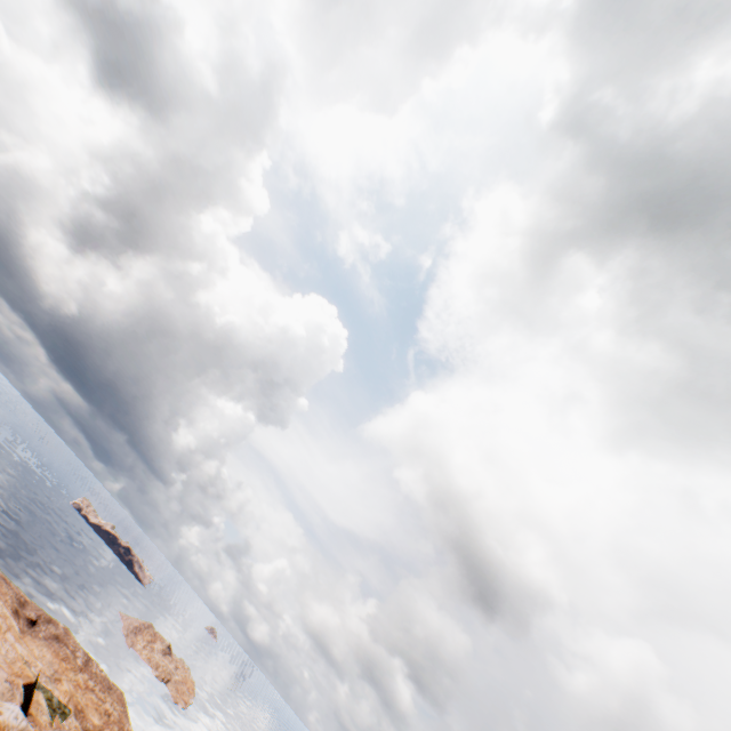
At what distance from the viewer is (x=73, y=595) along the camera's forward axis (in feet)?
258

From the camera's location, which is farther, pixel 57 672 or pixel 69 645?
pixel 69 645

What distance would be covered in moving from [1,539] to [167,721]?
48.3 meters

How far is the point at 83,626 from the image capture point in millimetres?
71688

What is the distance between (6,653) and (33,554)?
69.8m

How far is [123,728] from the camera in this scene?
39.9 m

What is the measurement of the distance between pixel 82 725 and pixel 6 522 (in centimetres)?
6355

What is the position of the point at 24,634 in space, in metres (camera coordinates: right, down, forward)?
(-31.60, 24.93, 33.88)

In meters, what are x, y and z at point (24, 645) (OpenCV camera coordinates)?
(-26.77, 22.02, 28.70)

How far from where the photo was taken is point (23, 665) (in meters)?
26.3

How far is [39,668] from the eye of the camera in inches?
1094

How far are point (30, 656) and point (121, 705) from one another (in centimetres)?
2191

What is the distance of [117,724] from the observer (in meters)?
39.2

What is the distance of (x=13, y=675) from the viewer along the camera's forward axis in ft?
80.7

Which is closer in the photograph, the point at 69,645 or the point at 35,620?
the point at 35,620

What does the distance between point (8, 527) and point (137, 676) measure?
135ft

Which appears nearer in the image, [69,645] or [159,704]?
[69,645]

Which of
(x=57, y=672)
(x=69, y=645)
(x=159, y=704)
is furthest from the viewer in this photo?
(x=159, y=704)

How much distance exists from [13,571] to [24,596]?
1534 inches

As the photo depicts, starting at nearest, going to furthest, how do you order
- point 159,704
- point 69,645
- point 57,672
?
point 57,672, point 69,645, point 159,704

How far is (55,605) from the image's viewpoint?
67438 mm

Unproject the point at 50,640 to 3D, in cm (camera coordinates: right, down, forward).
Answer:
(-3177, 2774, 3691)

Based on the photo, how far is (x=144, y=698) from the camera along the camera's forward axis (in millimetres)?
71875
